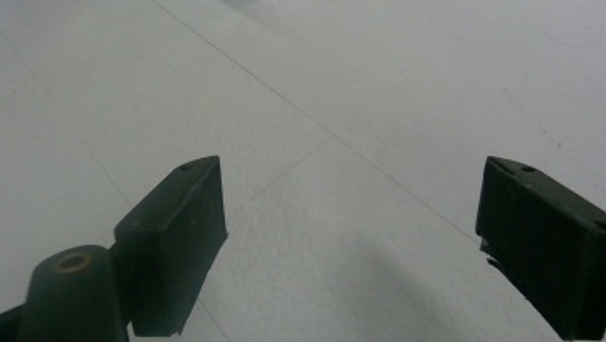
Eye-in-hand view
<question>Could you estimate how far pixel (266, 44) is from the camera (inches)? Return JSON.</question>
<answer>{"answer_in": 10}</answer>
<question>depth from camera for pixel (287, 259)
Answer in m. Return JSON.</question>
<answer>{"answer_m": 0.16}</answer>
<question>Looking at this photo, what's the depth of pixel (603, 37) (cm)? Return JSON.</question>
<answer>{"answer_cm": 22}</answer>
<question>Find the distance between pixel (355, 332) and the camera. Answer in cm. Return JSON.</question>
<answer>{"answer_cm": 14}</answer>
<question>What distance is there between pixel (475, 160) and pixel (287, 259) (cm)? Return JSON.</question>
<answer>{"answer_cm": 10}</answer>
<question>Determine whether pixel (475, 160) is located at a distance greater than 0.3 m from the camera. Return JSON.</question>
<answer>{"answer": false}</answer>
